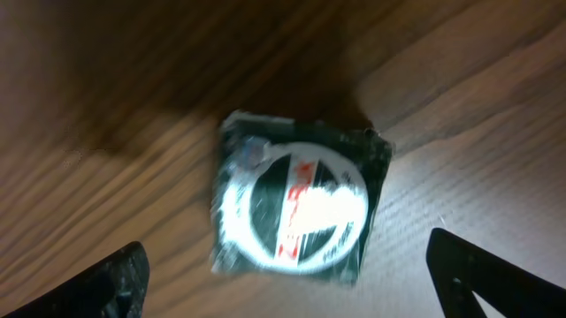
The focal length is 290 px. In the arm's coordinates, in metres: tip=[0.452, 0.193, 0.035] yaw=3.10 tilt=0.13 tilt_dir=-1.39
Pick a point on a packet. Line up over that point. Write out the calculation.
Packet: at (302, 176)
Spot straight below the gripper: (281, 233)
Gap right in the picture ≈ 0.008 m
Gap up in the picture ≈ 0.024 m
Picture right, in the arm's axes = (cos(yaw), sin(yaw)) = (cos(3.10), sin(3.10)) = (-0.999, 0.042)
Picture up, in the arm's axes = (-sin(yaw), cos(yaw)) = (-0.042, -0.999)
Move = gap right × picture right + gap up × picture up = 0.008 × (-0.999, 0.042) + 0.024 × (-0.042, -0.999) = (-0.009, -0.024) m
New position = tip + move = (0.452, 0.193) + (-0.009, -0.024) = (0.443, 0.169) m
Length of the move = √((-0.009)² + (-0.024)²) = 0.026 m
Lined up before moving (within 0.02 m)? 0.026 ≥ 0.02, so no
